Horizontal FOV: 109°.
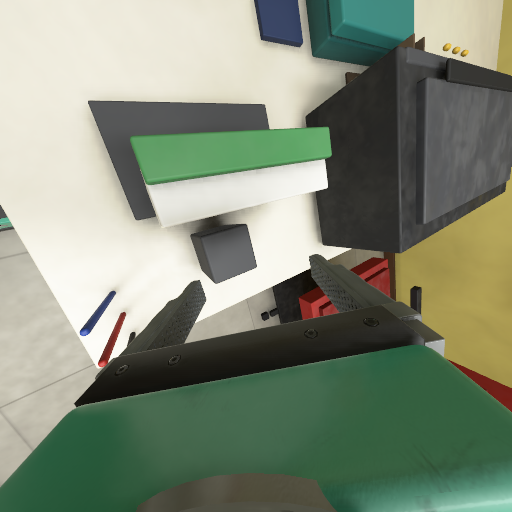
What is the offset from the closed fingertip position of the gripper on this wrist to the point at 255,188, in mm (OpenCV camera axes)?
(-1, -98, 19)

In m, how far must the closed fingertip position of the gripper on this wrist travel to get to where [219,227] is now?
0.173

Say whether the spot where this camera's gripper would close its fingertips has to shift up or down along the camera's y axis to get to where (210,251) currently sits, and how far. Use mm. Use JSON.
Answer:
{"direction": "up", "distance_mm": 29}

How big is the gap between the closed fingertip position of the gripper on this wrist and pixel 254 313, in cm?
120.6

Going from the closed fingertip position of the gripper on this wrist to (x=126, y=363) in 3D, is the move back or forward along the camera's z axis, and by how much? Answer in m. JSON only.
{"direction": "back", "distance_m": 0.113}

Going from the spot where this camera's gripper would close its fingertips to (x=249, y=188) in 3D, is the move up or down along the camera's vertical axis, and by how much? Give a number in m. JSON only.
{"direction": "up", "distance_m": 0.097}

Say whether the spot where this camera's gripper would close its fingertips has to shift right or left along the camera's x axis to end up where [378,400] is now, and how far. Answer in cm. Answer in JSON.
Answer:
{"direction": "right", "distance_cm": 2.7}

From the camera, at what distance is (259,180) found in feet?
0.669

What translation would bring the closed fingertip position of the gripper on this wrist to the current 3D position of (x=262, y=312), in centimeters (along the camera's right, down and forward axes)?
(4.9, 39.9, 117.1)

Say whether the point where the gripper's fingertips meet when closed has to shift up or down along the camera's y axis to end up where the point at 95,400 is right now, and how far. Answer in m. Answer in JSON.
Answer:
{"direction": "down", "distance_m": 0.023}

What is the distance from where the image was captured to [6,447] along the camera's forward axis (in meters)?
0.806

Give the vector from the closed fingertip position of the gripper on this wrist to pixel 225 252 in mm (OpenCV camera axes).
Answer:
(-45, -28, 85)

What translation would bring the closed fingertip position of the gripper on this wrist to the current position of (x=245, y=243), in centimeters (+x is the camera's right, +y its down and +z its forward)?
(-1.6, -4.2, 9.8)

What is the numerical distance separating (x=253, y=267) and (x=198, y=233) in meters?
0.109

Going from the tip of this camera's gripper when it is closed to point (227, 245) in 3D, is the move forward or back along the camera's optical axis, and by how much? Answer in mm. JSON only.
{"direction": "forward", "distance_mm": 85}

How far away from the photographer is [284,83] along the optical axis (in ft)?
1.261

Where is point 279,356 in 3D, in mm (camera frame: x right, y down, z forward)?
(7, 32, 57)

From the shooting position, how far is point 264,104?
350 millimetres

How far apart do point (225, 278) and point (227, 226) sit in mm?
89

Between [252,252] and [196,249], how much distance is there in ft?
0.337
